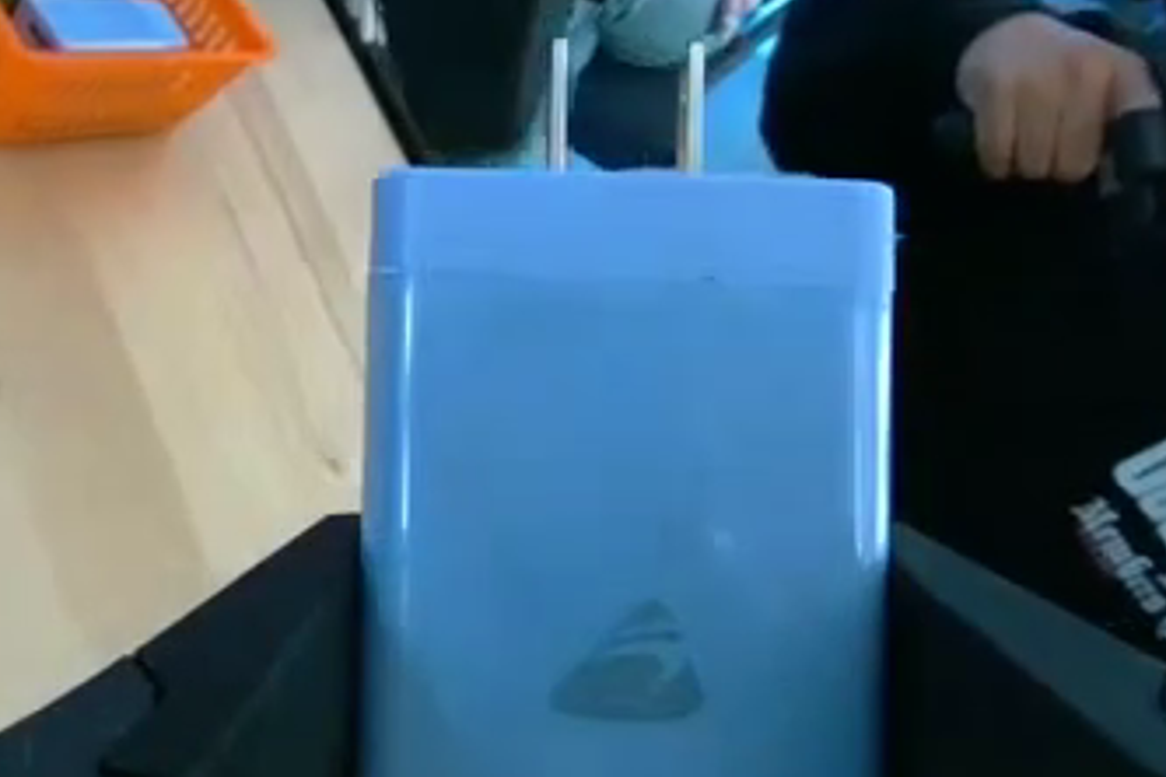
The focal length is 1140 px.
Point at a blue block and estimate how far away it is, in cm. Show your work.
Pixel: (632, 502)
Opposite edges: (365, 495), (887, 508)
Size in the image = sqrt((887 - 365)^2 + (508 - 495)^2) = 522 px
Actual size ≈ 4.4 cm
Distance = focal length * actual size / size in the image = 1140 * 4.4 / 522 = 9.6 cm
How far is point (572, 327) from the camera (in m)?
0.10
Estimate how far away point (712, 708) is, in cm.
9.3
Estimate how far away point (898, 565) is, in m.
0.10
